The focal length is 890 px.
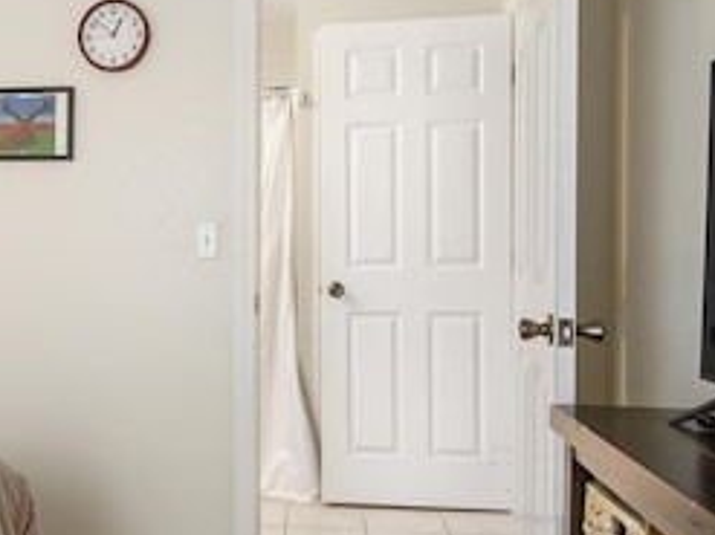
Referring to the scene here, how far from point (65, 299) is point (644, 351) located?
1614 millimetres

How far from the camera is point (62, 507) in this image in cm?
275

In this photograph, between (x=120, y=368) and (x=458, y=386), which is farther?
(x=458, y=386)

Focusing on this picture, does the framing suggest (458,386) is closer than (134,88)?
No

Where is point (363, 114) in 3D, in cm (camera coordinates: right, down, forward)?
(1, -64, 381)

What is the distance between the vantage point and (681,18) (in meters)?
2.17

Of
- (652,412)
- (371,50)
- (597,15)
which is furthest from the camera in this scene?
(371,50)

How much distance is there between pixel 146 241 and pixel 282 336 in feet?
5.06

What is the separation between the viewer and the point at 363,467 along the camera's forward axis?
154 inches

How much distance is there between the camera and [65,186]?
8.89 ft

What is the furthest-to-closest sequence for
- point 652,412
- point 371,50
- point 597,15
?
point 371,50, point 597,15, point 652,412

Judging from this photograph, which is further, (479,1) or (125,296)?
(479,1)

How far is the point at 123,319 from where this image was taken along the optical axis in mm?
2735

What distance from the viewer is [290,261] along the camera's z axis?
166 inches

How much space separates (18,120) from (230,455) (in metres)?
1.24

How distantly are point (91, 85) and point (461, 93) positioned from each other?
1.67m

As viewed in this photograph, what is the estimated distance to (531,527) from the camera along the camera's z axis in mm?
2398

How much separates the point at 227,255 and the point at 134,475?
75cm

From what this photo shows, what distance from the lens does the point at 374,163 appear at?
383 cm

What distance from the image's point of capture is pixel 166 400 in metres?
2.75

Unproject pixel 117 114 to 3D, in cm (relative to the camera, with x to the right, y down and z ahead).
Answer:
(-75, -48, 270)

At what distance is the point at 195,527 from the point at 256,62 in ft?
4.71

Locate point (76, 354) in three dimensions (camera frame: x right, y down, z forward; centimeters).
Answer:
(-88, 28, 274)
